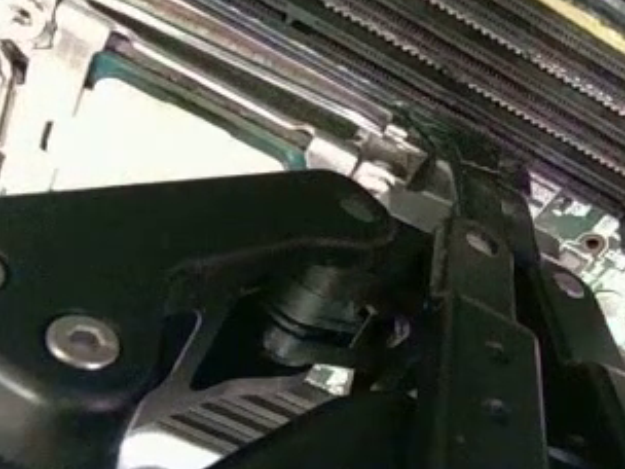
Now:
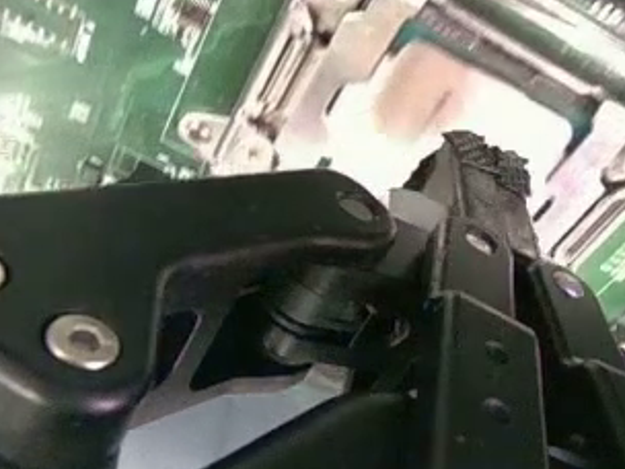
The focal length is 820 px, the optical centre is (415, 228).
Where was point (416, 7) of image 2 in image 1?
[101, 42]
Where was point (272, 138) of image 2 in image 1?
out of view
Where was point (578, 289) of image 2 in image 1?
on the gripper
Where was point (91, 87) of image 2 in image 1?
out of view
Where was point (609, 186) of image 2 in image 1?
hidden
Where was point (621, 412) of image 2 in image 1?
on the gripper
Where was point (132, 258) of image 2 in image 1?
on the gripper
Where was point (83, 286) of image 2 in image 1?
on the gripper
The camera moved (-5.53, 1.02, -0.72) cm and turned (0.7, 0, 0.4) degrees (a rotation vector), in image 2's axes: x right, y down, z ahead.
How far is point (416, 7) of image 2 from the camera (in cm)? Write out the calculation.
Match in image 1: (101, 42)
Lens distortion: small
Without the rotation = (101, 42) rotated by (-0.7, 0, -0.4) degrees = (101, 55)
Shift in x = 101 − 416 = -315 px
Pixels from centre = 101 − 415 = -314 px
Depth = (focal length × move right − pixels from centre × move ahead) / shift = (820 × (-5.53) − (-314) × (-0.72)) / (-315) = (-4534.6 − 226.08) / (-315) = -4760.68 / (-315) = 15.1 cm
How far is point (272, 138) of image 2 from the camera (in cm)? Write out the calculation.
Match in image 1: out of view, so can't triangulate
Estimated depth ≈ 17.3 cm
